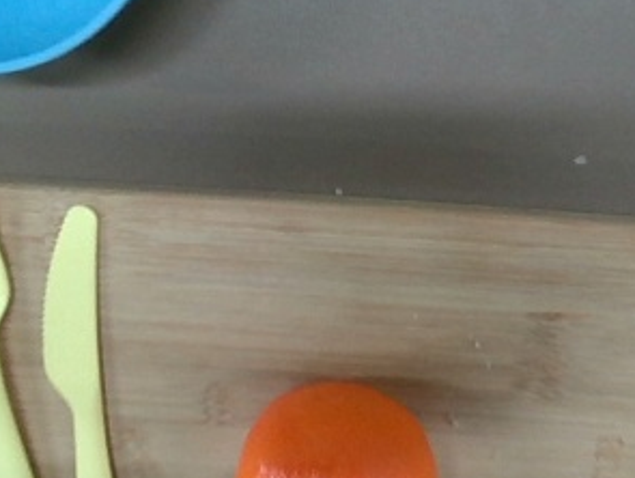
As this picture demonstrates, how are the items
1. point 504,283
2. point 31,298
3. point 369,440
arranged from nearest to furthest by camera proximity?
1. point 369,440
2. point 504,283
3. point 31,298

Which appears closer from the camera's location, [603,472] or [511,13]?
[511,13]

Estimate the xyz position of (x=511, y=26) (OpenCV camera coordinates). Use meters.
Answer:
(0.068, -0.074, 0.289)

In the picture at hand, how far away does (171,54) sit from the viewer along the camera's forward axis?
305 mm

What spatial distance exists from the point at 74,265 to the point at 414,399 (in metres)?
0.137

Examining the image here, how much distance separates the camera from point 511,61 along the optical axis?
0.958 ft

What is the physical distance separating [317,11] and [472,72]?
0.058 metres

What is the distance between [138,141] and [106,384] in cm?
9.6

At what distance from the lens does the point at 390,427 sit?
0.285 meters

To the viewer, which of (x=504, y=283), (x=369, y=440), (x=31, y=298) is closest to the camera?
(x=369, y=440)

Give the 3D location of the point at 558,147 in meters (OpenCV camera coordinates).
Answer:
(0.087, -0.033, 0.298)

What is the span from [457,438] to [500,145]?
114 mm

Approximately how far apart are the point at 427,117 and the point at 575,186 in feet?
0.198

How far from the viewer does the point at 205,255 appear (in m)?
0.311

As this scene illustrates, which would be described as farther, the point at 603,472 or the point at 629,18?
the point at 603,472

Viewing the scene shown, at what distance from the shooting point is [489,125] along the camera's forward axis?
299 millimetres

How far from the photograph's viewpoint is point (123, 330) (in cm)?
32.3

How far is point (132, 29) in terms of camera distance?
305 millimetres

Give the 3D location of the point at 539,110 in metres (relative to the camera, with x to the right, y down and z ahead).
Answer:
(0.079, -0.046, 0.295)

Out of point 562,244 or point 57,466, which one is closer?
point 562,244

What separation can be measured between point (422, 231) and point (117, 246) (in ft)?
0.369

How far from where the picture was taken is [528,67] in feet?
0.957

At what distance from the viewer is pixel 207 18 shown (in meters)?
0.300
